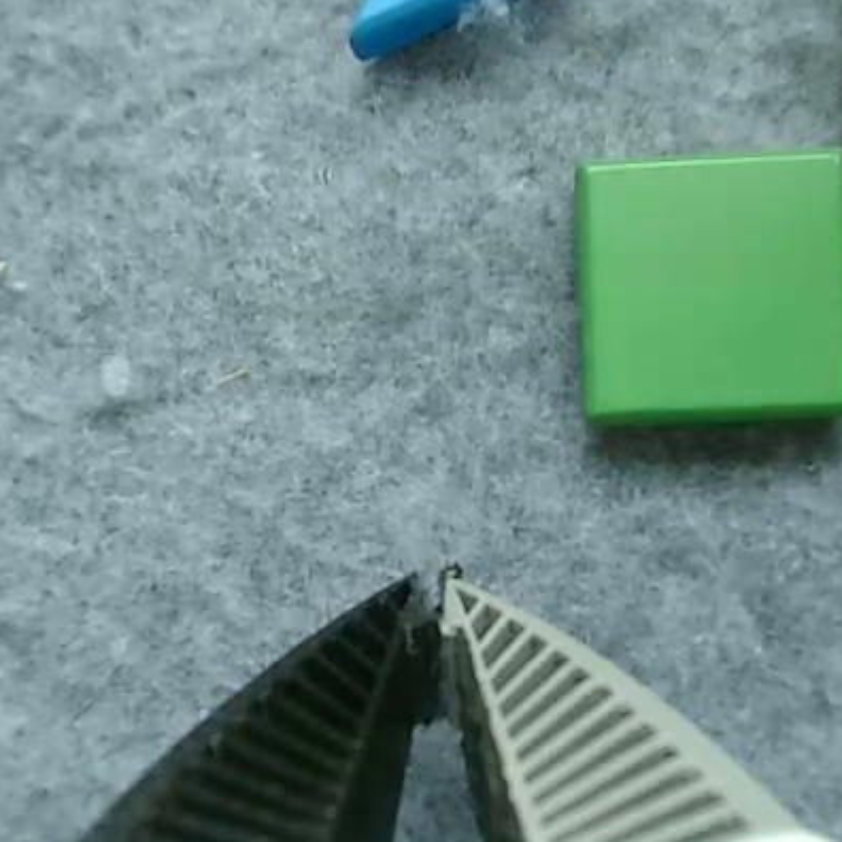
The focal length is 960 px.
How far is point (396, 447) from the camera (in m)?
0.136
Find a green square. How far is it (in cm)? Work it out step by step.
Position in the image: (717, 296)
Opposite edges: (709, 158), (724, 419)
Size in the image = sqrt((724 - 709)^2 + (419 - 158)^2) = 261 px
Real size: about 3.4 cm
Depth = focal length * real size / size in the image = 960 * 3.4 / 261 = 12.5 cm
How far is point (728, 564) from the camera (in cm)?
13.2
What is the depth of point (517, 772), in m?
0.090
